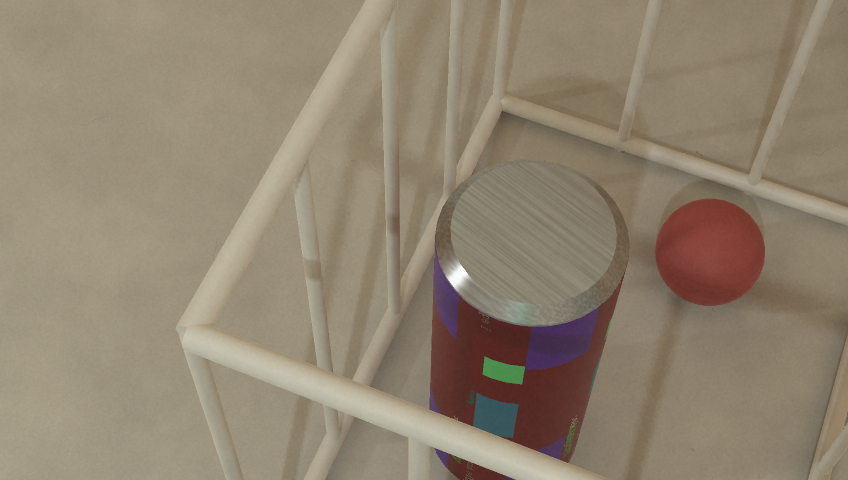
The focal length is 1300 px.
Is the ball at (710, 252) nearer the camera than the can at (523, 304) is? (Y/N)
N
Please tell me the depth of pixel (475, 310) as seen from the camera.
around 13.6 in
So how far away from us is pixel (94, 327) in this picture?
around 19.1 in
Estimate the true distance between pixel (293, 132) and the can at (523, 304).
around 3.1 in
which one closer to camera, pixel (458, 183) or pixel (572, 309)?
pixel (572, 309)
